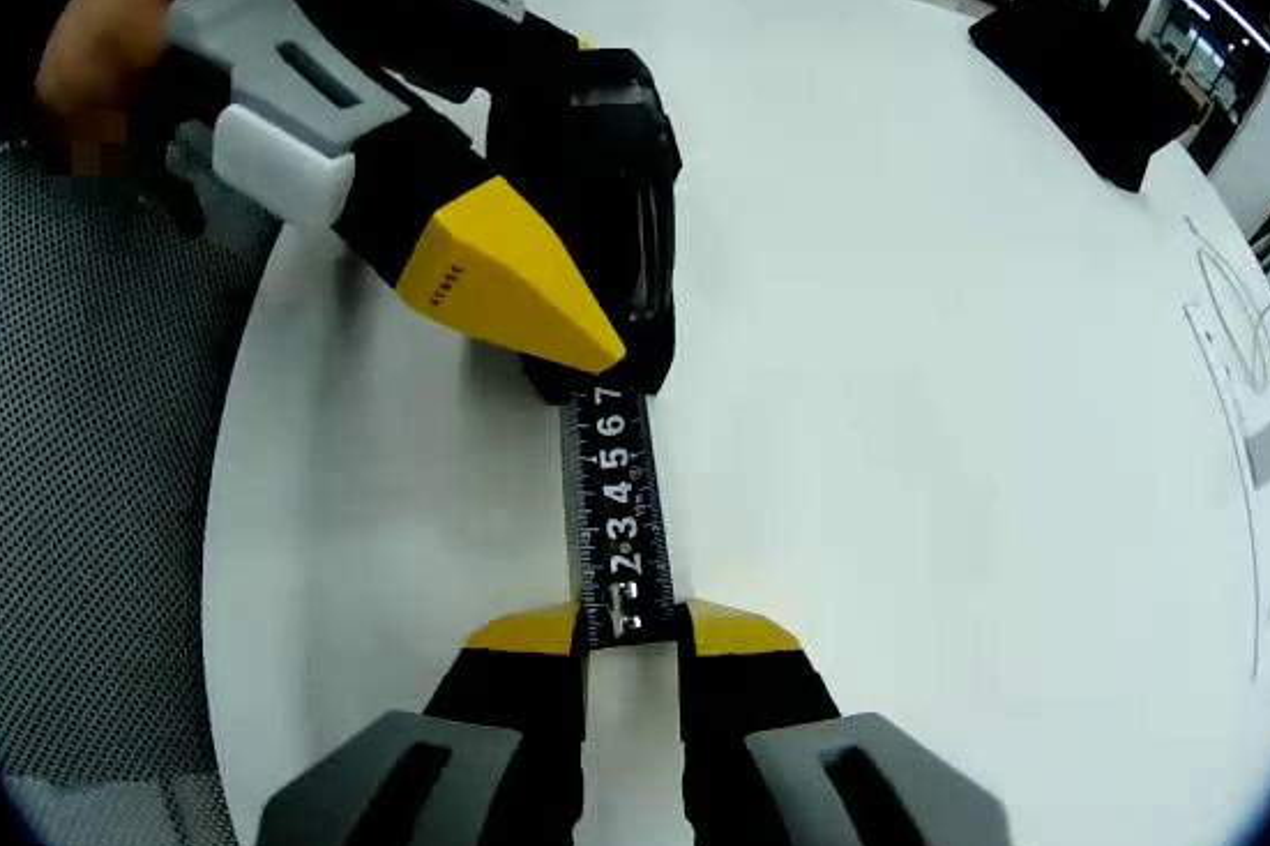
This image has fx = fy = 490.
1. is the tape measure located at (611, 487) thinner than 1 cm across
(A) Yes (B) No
(B)
